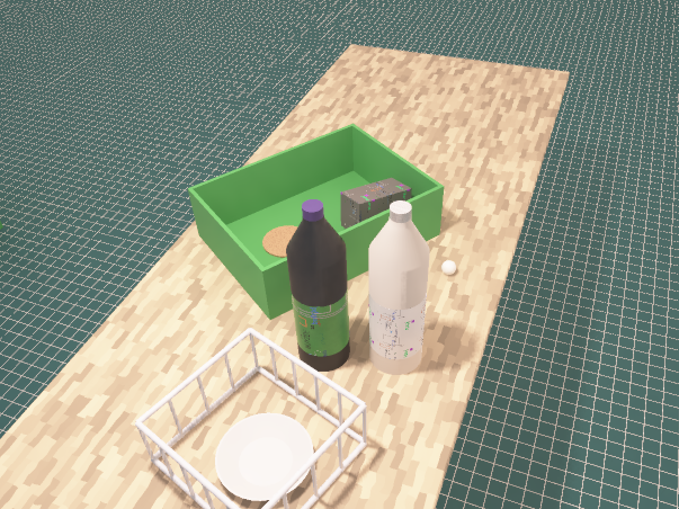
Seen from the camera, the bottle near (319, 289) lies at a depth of 0.93 m.
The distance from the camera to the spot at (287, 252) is 0.93 m.
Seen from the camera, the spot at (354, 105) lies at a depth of 1.73 m.
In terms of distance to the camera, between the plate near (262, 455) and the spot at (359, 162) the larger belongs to the spot at (359, 162).
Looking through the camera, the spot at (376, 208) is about 1.25 m away.
